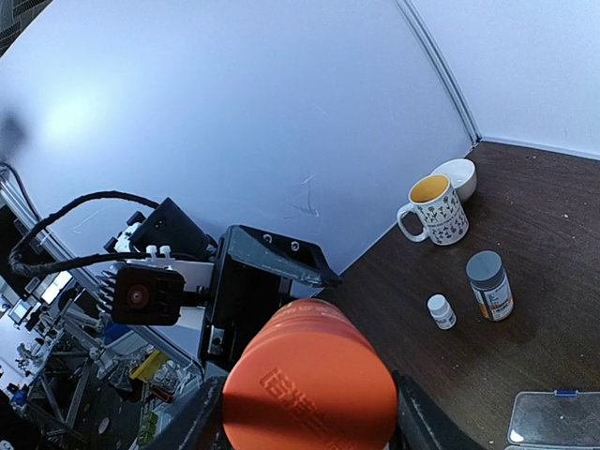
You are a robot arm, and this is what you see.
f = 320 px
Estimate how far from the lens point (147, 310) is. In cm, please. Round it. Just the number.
17
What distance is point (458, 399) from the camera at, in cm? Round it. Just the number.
36
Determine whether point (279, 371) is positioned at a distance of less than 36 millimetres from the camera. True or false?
false
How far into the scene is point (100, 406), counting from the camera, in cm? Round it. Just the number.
268
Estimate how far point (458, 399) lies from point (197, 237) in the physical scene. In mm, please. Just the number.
393
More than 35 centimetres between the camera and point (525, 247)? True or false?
true
